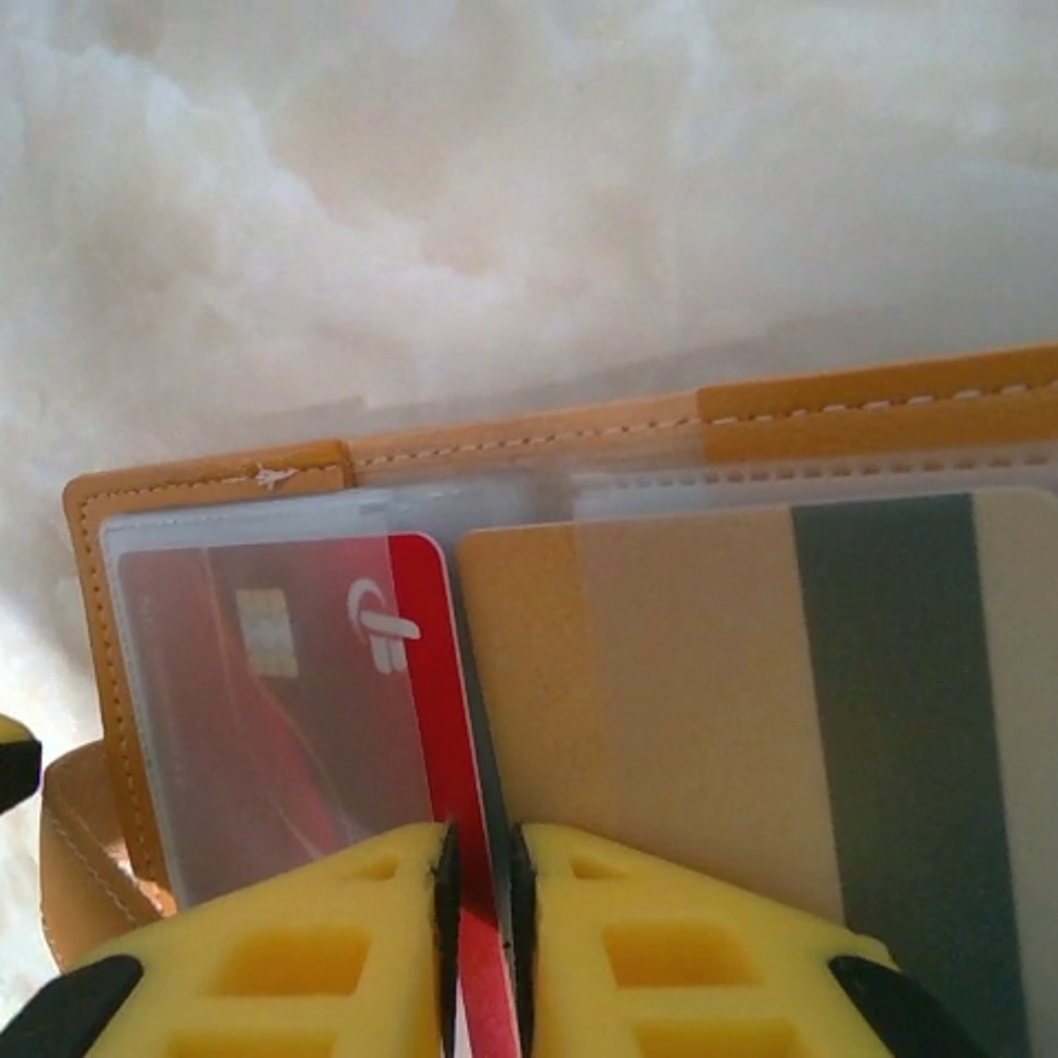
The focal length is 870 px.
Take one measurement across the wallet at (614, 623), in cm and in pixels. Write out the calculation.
True size ≈ 4.2 cm
Opposite edges: (587, 406), (643, 847)
Size in the image = √((643 − 587)² + (847 − 406)²) = 445 px
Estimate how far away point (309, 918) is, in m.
0.070
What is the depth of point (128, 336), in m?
0.123
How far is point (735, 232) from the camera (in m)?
0.077
